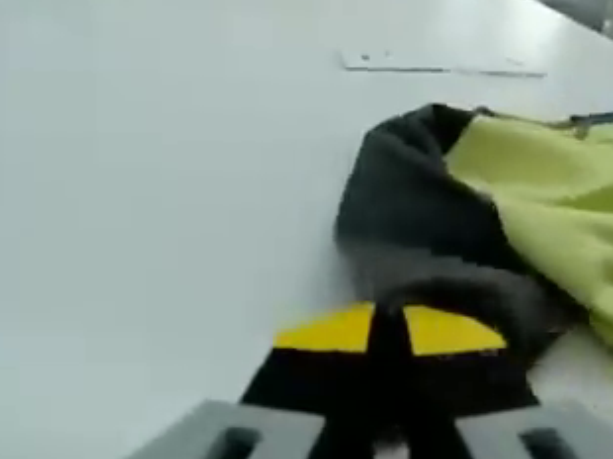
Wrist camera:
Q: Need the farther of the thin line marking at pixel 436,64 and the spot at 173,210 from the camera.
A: The thin line marking at pixel 436,64
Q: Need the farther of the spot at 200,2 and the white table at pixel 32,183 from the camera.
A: The spot at 200,2
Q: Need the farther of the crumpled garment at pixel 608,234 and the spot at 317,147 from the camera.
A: The spot at 317,147
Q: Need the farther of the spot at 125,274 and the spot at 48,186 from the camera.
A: The spot at 48,186
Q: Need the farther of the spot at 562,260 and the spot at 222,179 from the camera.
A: The spot at 222,179
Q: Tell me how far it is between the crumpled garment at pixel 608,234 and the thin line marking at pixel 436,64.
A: About 35.2 cm
